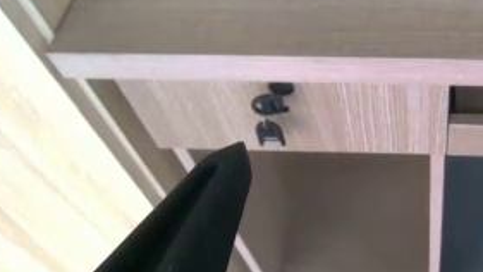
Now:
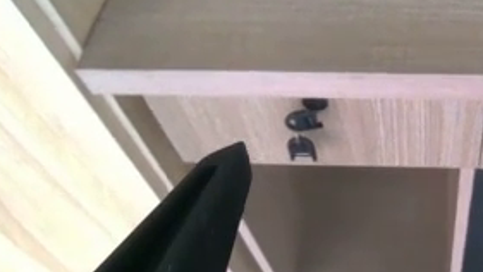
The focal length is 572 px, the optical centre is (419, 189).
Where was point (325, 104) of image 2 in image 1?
[291, 88]
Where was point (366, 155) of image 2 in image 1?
[336, 141]
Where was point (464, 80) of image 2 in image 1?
[425, 64]
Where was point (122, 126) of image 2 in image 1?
[96, 110]
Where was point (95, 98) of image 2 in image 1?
[67, 82]
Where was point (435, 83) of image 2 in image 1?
[395, 67]
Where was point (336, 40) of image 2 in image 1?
[300, 25]
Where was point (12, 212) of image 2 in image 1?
out of view
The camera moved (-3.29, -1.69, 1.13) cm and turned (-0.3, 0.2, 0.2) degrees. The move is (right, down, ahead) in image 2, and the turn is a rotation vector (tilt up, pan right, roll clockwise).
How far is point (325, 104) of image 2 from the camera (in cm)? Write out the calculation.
Match in image 1: (291, 88)
Lens distortion: small
Without the rotation = (291, 88) rotated by (0.3, -0.2, -0.2) degrees = (288, 85)
Parallax in x = 288 − 325 = -37 px
Pixels from centre = 288 − 419 = -131 px
Depth = (focal length × move right − pixels from centre × move ahead) / parallax = (572 × (-3.29) − (-131) × 1.13) / (-37) = (-1881.88 − (-148.03)) / (-37) = -1733.85 / (-37) = 46.9 cm
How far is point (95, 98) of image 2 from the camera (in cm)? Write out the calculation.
Match in image 1: (67, 82)
Lens distortion: too large to triangulate
Estimated depth ≈ 46.3 cm
